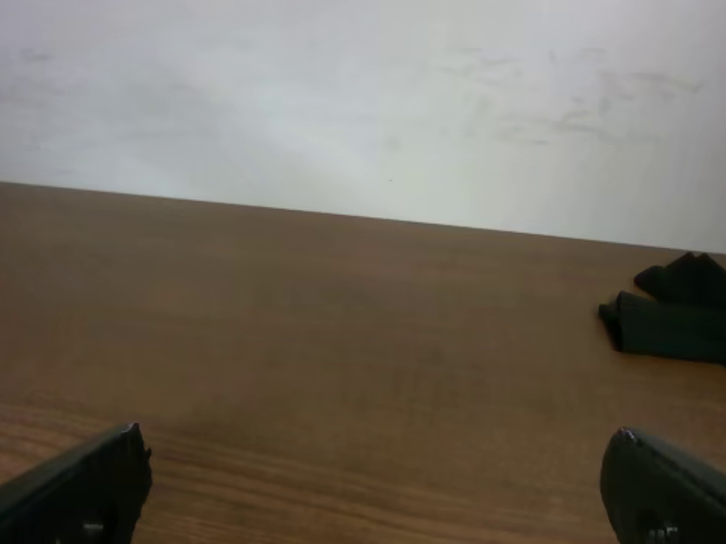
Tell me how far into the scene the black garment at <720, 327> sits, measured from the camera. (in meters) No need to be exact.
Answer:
About 0.40 m from the camera.
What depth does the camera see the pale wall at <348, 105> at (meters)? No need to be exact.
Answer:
Maybe 0.58 m.
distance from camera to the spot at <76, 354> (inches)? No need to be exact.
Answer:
Somewhere near 15 in.
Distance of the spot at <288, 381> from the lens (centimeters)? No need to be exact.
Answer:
Maybe 36 cm.
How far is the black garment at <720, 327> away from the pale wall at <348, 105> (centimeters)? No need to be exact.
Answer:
Approximately 44 cm.
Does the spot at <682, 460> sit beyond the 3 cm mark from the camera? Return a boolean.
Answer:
True
